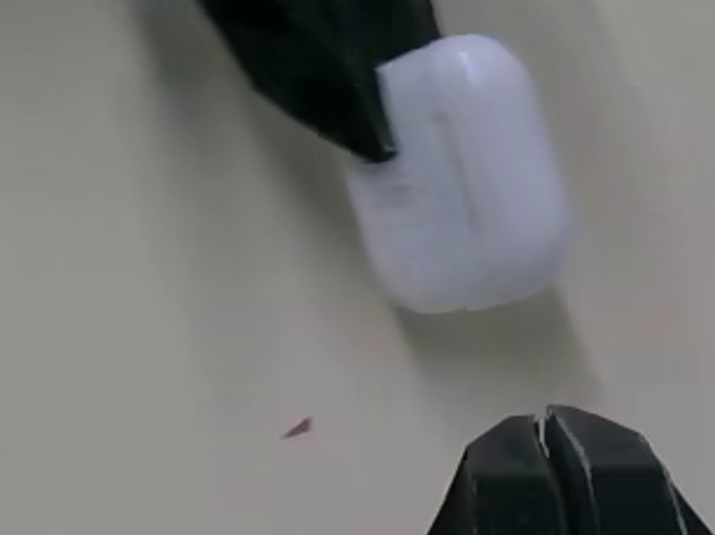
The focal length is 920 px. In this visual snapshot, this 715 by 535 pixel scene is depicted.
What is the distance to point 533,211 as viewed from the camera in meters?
0.17

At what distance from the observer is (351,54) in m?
0.17

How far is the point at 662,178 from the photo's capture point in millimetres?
245

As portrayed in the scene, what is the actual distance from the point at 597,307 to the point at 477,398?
4.0 centimetres

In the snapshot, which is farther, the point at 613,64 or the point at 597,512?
the point at 613,64

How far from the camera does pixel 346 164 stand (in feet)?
0.60

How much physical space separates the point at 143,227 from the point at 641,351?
0.12m

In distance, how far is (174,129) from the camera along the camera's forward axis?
9.63 inches

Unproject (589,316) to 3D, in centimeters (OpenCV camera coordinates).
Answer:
(5.8, 1.2, 22.2)

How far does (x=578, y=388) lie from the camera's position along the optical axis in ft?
0.70

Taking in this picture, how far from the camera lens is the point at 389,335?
0.22 m

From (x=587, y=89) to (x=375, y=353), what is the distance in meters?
0.10

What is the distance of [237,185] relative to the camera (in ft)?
0.78

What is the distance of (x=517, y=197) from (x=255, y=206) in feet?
0.28

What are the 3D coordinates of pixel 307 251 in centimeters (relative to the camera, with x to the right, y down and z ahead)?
(-1.2, -0.4, 22.9)

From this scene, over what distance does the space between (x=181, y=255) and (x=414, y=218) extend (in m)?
0.07

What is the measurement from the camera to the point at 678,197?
0.24 metres

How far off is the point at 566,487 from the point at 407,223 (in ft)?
0.36

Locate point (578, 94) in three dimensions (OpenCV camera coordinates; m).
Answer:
(0.063, -0.049, 0.259)
